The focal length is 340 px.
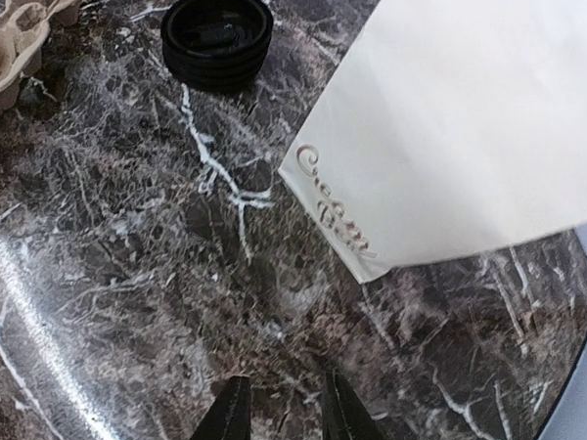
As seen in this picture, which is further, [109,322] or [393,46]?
[109,322]

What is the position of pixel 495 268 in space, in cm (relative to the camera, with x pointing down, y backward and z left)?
(4.9, -29.8, -20.6)

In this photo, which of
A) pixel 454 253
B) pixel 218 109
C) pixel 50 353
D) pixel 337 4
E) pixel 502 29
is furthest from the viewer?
pixel 337 4

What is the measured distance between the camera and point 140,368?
0.19 meters

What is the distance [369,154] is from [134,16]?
11.46 inches

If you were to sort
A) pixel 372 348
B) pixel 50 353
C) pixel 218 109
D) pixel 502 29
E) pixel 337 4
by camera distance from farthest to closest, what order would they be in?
pixel 337 4 > pixel 218 109 > pixel 372 348 > pixel 50 353 > pixel 502 29

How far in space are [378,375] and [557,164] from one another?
0.20m

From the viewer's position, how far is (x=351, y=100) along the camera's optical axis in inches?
6.00

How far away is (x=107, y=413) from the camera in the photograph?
0.18 metres

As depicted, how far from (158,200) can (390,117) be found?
0.561ft

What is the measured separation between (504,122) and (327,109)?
0.10 m

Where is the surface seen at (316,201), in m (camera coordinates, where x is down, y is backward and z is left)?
(-0.013, -0.233, -0.016)

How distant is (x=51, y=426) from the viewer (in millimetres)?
160

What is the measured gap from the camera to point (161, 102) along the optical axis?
0.835ft

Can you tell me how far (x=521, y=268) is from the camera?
31.0cm

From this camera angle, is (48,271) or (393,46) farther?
(48,271)

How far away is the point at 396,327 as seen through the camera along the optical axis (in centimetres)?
25.1

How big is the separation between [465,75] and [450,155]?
1.35 inches

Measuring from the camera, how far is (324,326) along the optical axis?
0.24m

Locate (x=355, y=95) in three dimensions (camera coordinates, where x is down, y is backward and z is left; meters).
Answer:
(-0.059, -0.149, -0.029)

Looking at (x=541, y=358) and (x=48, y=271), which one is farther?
(x=541, y=358)

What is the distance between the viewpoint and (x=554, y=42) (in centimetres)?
6.6

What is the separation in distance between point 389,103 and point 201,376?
0.20 metres
